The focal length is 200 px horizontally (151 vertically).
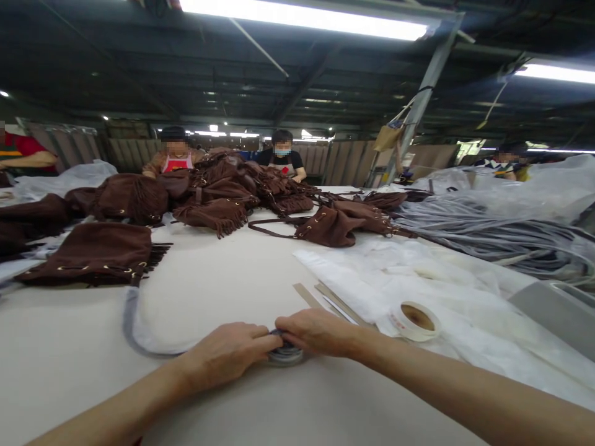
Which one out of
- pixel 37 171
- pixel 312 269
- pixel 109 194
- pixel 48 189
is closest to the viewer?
pixel 312 269

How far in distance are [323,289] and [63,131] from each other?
305.4 cm

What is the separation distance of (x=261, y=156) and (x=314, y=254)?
5.062ft

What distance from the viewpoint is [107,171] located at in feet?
3.661

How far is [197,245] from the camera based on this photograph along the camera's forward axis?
1.980 feet

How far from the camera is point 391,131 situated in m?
1.344

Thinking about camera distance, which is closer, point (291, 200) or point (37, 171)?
point (291, 200)

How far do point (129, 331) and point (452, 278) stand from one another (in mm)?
669

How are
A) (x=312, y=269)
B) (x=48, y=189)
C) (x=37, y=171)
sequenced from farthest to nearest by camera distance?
(x=37, y=171) > (x=48, y=189) > (x=312, y=269)

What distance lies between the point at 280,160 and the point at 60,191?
5.028ft

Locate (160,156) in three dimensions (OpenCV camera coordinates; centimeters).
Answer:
(-112.5, -73.2, 144.2)

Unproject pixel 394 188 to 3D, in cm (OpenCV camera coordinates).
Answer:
(64.5, -31.0, 143.3)

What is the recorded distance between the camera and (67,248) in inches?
15.75

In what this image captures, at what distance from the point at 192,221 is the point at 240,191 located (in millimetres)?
280

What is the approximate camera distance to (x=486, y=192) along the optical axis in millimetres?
963

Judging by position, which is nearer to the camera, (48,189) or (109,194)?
(109,194)

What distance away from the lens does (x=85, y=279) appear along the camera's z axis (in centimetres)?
39.4

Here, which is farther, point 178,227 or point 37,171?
point 37,171

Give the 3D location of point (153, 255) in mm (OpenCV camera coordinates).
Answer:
(-425, 128, 523)

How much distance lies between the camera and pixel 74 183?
907mm

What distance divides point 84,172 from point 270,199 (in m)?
1.225

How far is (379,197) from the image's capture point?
1.197 m

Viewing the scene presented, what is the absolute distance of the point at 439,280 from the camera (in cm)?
50.6
